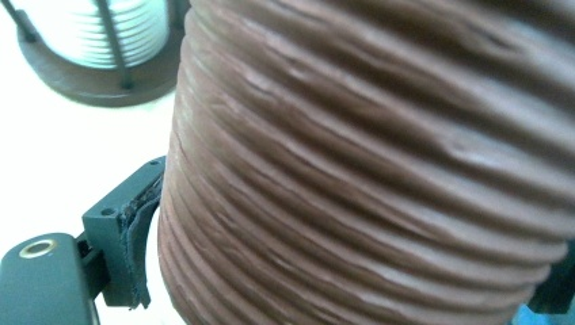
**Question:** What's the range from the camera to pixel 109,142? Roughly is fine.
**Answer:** 18 cm

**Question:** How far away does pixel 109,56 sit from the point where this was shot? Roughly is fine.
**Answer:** 18 cm

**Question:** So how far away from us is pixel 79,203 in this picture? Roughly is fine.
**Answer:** 16 cm

